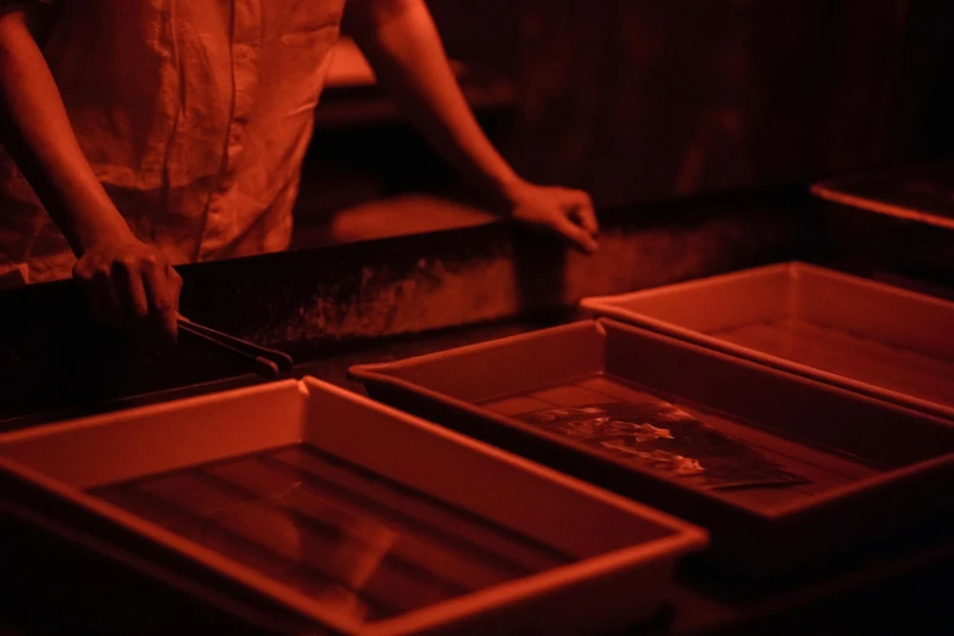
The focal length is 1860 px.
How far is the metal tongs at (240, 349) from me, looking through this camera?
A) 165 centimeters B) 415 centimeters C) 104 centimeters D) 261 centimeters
A) 165 centimeters
